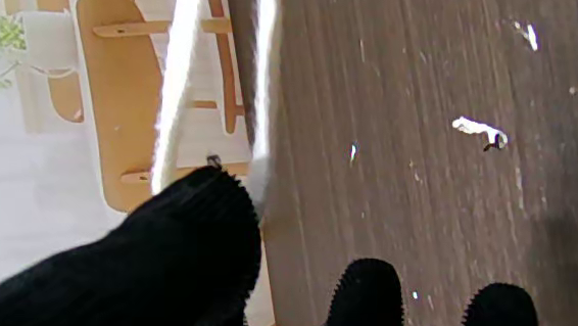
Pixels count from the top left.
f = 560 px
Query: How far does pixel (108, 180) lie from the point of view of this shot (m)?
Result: That's 0.416 metres.
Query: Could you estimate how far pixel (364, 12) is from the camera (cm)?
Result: It's about 24.3 centimetres away.
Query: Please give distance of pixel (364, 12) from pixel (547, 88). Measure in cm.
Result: They're about 11.2 centimetres apart.
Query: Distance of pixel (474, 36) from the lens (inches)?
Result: Looks like 6.9 inches.
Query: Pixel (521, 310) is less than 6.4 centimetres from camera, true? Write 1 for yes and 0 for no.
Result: 0
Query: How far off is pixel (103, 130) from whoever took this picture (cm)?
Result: That's 41.7 centimetres.
